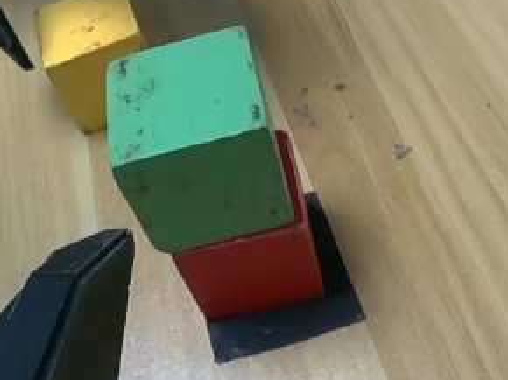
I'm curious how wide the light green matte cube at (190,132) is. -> approximately 40 millimeters
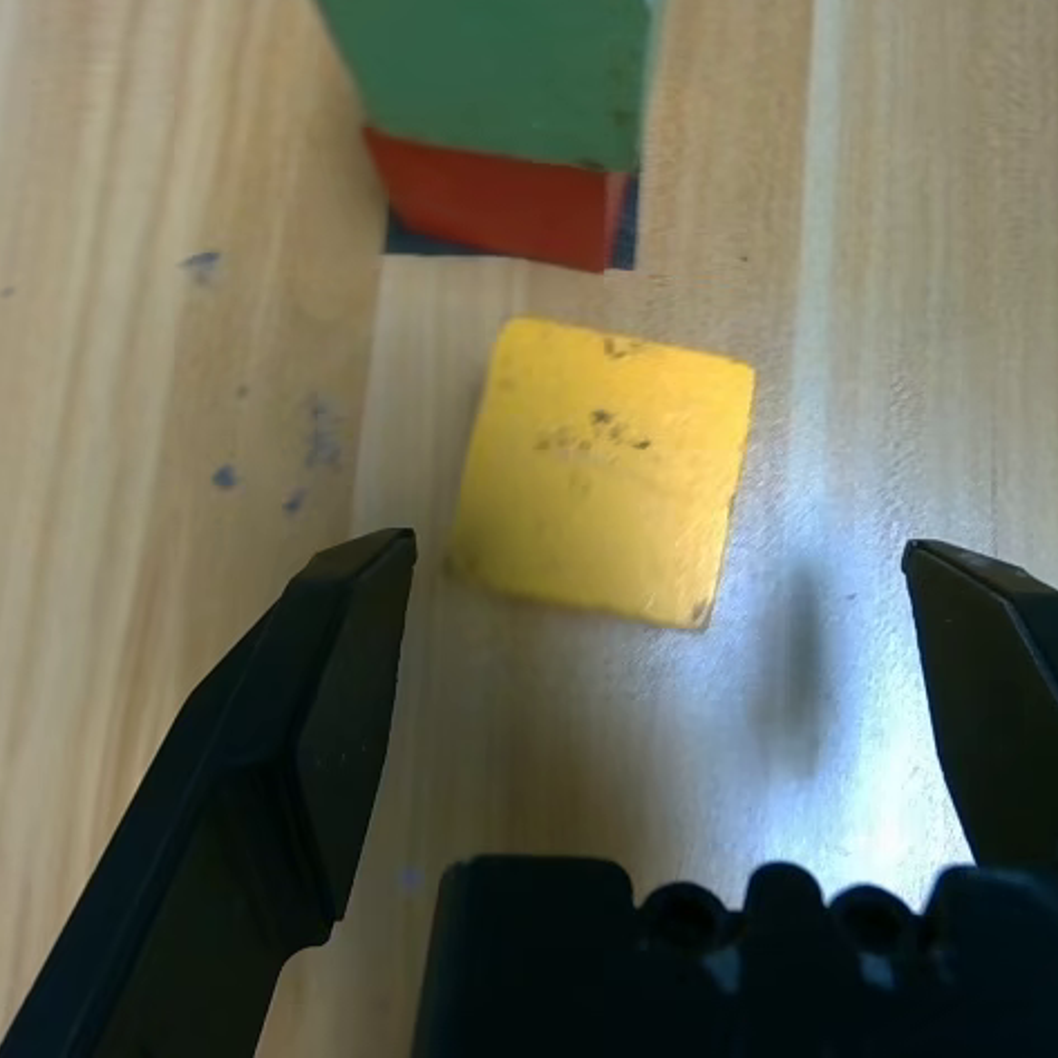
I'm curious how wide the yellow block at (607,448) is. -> approximately 39 millimeters
